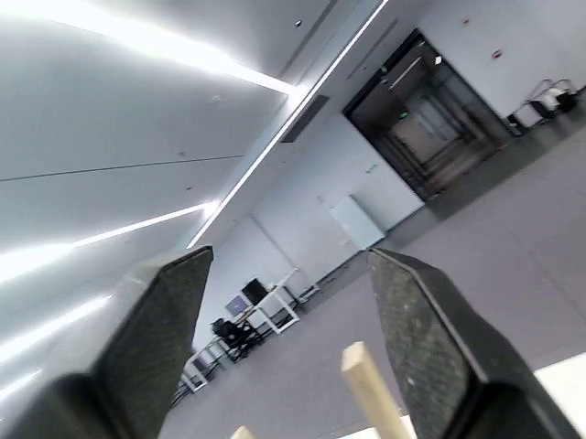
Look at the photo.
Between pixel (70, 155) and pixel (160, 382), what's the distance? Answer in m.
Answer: 2.534 m
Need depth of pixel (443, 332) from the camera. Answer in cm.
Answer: 5.7 cm
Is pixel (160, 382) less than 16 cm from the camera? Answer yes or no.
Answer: yes
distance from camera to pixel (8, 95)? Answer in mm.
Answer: 1428 mm
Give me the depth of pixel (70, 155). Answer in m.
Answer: 1.980 m
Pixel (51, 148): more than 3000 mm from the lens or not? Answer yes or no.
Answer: no
